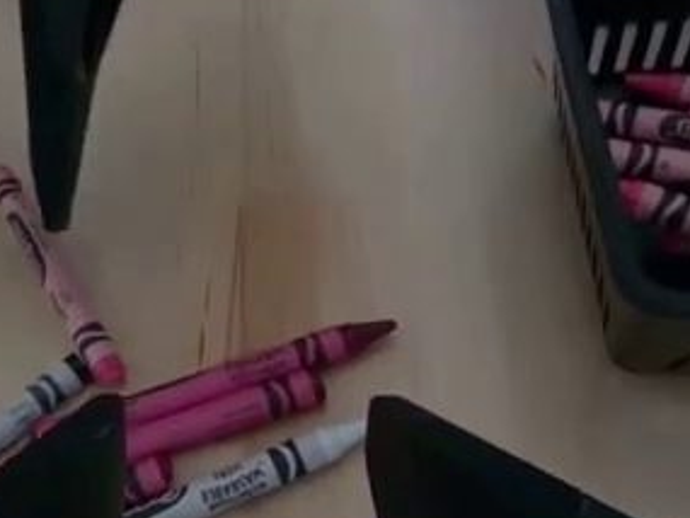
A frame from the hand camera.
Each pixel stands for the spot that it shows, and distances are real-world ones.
**How far is point 76,492 away from point 439,291? Use a full sentence.**
Point 76,492 and point 439,291 sit about 14.2 centimeters from each other.

**What's the depth to point 514,279? Use a full sentence.**
The camera depth at point 514,279 is 20.6 centimeters.

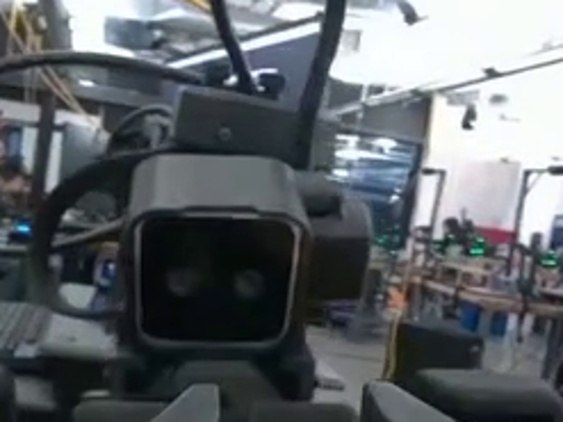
**How far is point 479,62 away from point 539,252? Use a full sentence.**
Point 479,62 and point 539,252 sit about 132.7 centimeters from each other.

**What's the depth to point 372,5? Use a full sentence.**
The camera depth at point 372,5 is 496.8 centimeters.

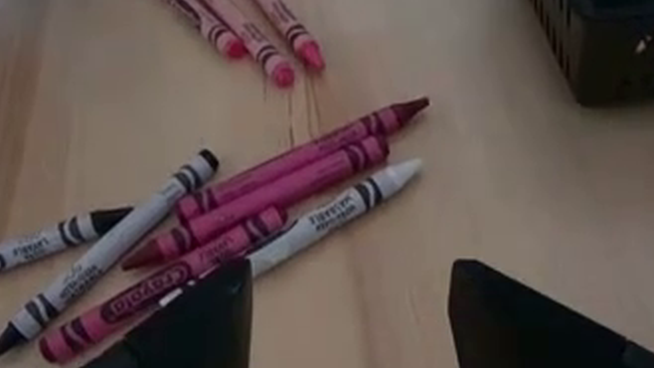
**How far is point 321,313 away from point 378,193? Use a full sentence.**
Point 321,313 and point 378,193 sit about 4.1 centimeters from each other.

**What's the depth to point 647,68? Use a full sentence.**
The camera depth at point 647,68 is 19.3 centimeters.

